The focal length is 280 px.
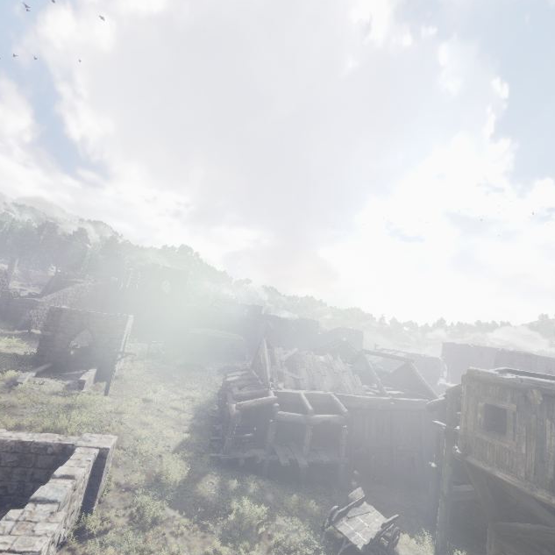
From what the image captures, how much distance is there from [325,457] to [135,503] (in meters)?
10.3

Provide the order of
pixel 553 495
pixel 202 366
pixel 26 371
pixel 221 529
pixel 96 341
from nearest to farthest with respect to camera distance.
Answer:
pixel 553 495, pixel 221 529, pixel 26 371, pixel 96 341, pixel 202 366

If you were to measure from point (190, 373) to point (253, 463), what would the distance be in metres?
17.1

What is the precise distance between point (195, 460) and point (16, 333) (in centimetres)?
2979

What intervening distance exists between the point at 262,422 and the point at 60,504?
12.1 meters

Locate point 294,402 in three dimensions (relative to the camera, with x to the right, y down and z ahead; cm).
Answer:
(113, 852, 1898)

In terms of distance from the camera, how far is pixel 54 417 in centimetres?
1541

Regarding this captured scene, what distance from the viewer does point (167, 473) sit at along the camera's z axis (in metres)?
13.5

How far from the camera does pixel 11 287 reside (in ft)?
164

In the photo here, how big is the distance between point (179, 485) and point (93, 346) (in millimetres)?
16783

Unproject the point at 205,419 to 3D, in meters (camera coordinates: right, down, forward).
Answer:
(-5.56, 11.07, 21.63)

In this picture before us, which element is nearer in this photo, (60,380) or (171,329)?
(60,380)

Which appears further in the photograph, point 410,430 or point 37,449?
point 410,430

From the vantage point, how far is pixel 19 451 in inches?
408

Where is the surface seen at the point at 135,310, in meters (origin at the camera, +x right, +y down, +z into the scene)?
(-22.54, 5.47, 44.54)

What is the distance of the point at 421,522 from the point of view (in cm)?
1516

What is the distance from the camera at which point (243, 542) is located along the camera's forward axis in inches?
430

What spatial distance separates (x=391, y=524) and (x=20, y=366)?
26615mm

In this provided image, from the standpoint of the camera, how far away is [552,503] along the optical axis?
25.3ft

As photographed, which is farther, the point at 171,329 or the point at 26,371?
the point at 171,329

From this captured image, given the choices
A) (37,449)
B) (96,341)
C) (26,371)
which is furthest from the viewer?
(96,341)

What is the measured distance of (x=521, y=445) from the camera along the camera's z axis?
8.72 m

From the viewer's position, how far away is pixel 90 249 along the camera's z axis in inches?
2049
